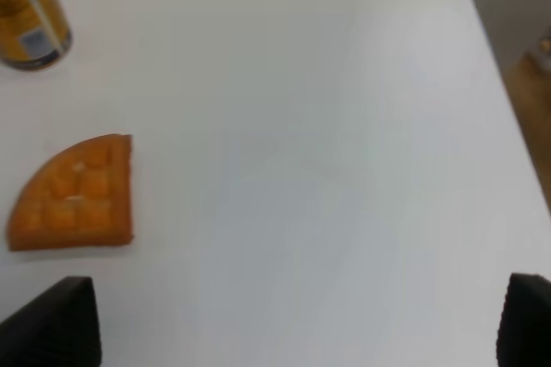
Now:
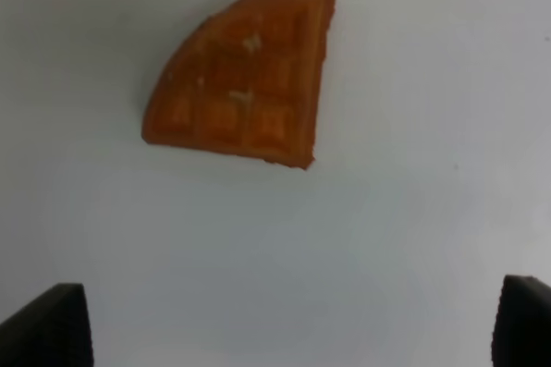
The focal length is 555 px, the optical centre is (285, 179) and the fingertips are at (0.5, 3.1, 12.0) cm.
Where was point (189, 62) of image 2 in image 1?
[37, 184]
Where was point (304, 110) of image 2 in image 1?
[120, 201]
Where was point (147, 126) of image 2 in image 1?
[10, 232]
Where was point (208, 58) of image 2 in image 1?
[49, 179]
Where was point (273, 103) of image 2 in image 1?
[98, 199]
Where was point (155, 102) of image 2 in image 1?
[17, 214]
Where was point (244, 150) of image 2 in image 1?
[81, 231]
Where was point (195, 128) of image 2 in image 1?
[44, 225]
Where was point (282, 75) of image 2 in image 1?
[102, 183]
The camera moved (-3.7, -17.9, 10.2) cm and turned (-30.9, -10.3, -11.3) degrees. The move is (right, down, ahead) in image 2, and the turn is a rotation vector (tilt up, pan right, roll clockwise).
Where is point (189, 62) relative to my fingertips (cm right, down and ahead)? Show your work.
Match in image 1: (37, 184)
Lens distortion: small
With the camera's turn undone = (37, 184) rotated by (30.9, 10.3, 11.3) degrees = (154, -182)
Disparity in y = -182 − 62 = -244 px
Pixels from centre = -182 − 179 = -361 px
Depth = (focal length × move down − pixels from centre × move ahead) / disparity = (555 × (-17.9) − (-361) × 10.2) / (-244) = (-9934.5 − (-3682.2)) / (-244) = -6252.3 / (-244) = 25.6 cm
Right of the camera = (x − centre x) × depth / focal length = (189 − 285) × 25.6 / 555 = -4.4 cm
Down from the camera = (y − centre y) × depth / focal length = (62 − 179) × 25.6 / 555 = -5.4 cm
Offset = (right, down, depth) − fingertips = (-4.4, -5.4, 25.6) − (0.5, 3.1, 12.0) = (-4.9, -8.5, 13.6) cm
Between the fingers? no
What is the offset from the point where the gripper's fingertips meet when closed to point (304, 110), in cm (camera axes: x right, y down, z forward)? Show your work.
Match in image 1: (120, 201)
Lens distortion: small
With the camera's turn undone = (120, 201) rotated by (30.9, 10.3, 11.3) degrees = (241, -146)
Disparity in y = -146 − 110 = -256 px
Pixels from centre = -146 − 179 = -325 px
Depth = (focal length × move down − pixels from centre × move ahead) / disparity = (555 × (-17.9) − (-325) × 10.2) / (-256) = (-9934.5 − (-3315)) / (-256) = -6619.5 / (-256) = 25.9 cm
Right of the camera = (x − centre x) × depth / focal length = (304 − 285) × 25.9 / 555 = 0.9 cm
Down from the camera = (y − centre y) × depth / focal length = (110 − 179) × 25.9 / 555 = -3.2 cm
Offset = (right, down, depth) − fingertips = (0.9, -3.2, 25.9) − (0.5, 3.1, 12.0) = (0.4, -6.3, 13.9) cm
Between the fingers? no
